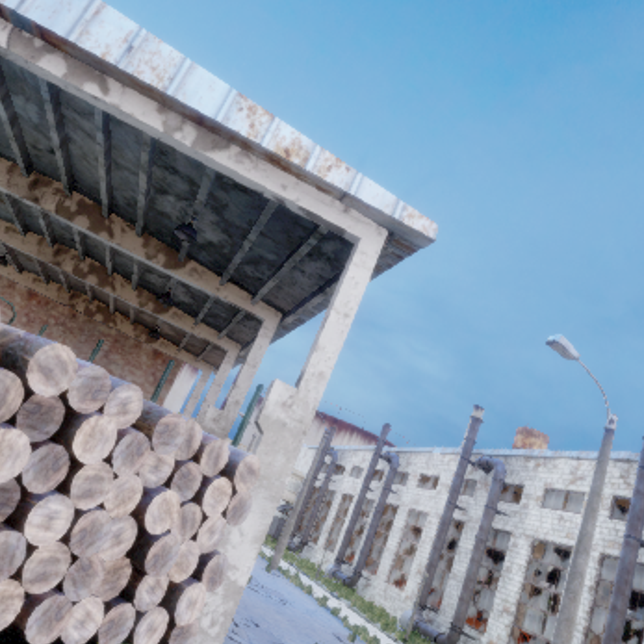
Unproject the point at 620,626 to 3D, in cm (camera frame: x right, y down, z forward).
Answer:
(1085, 1108, 2293)

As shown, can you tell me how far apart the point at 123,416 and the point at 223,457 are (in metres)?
1.16

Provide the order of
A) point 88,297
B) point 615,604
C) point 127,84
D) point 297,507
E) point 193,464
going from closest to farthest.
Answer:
point 193,464, point 127,84, point 615,604, point 88,297, point 297,507

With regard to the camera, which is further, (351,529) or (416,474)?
(351,529)

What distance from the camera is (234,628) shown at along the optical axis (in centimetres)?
1593

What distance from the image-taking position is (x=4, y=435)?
3.49m

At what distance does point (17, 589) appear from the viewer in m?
3.80

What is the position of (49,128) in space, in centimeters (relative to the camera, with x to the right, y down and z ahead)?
(-604, -427, 1258)

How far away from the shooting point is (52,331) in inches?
1072

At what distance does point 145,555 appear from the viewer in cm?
448

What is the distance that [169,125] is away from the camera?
9.09 metres

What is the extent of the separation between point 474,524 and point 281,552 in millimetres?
11603

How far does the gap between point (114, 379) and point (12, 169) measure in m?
13.1

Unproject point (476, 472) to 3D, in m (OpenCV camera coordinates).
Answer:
(9.34, 9.16, 37.68)

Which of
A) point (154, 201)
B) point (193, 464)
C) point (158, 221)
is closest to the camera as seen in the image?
point (193, 464)

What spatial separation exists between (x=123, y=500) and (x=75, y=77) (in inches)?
280

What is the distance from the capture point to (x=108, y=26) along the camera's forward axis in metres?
8.65

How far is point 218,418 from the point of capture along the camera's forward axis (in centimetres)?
1541

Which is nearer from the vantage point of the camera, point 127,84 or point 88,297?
point 127,84

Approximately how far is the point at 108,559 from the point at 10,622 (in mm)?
733

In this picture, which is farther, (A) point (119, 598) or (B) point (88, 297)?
(B) point (88, 297)

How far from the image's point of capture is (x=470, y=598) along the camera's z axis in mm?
31486

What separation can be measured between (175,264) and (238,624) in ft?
33.2
